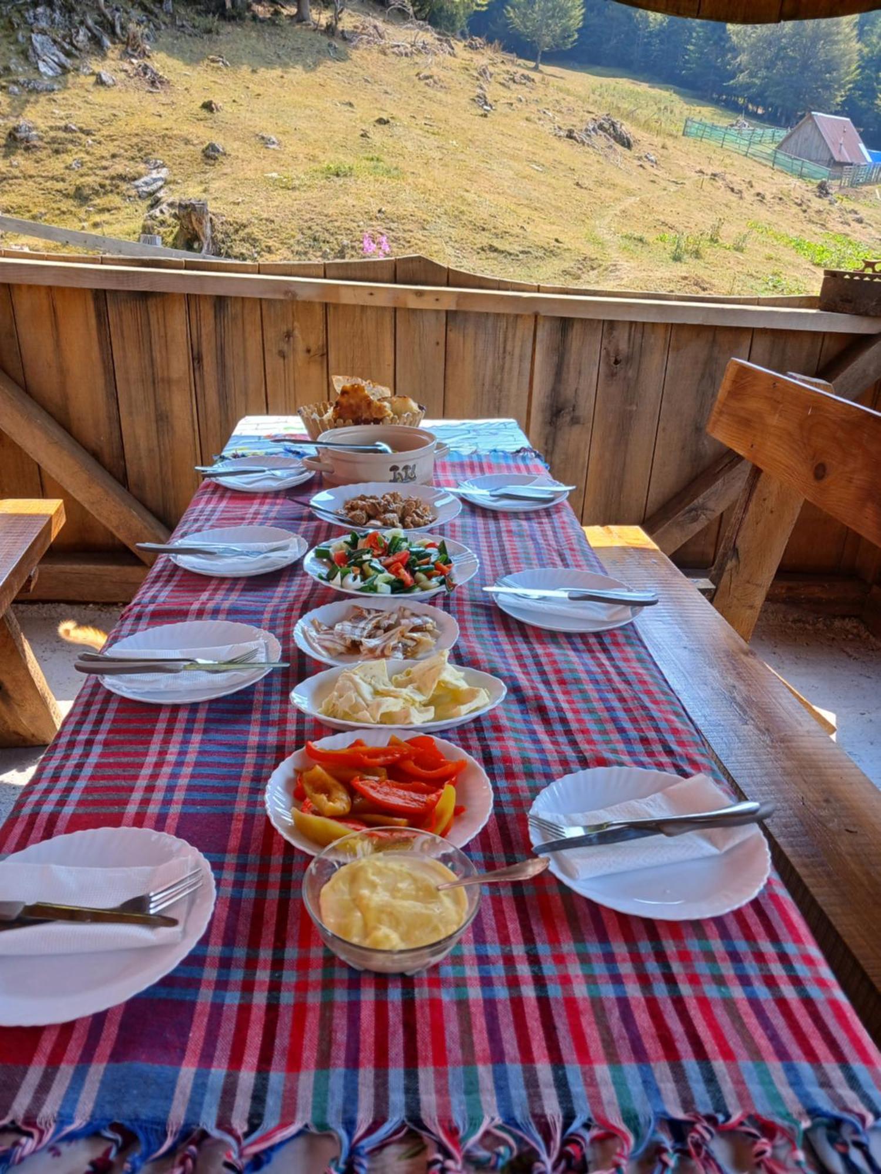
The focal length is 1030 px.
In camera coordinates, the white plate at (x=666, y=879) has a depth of 0.985 m.
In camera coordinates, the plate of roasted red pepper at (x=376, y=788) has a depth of 1.045 m.
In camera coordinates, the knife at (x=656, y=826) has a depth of 1.003 m.
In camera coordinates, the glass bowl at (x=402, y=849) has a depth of 0.958 m.
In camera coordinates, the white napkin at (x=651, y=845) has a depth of 1.012 m.
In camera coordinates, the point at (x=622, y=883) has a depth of 0.978 m.
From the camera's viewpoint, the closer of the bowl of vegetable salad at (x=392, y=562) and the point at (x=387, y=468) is the bowl of vegetable salad at (x=392, y=562).
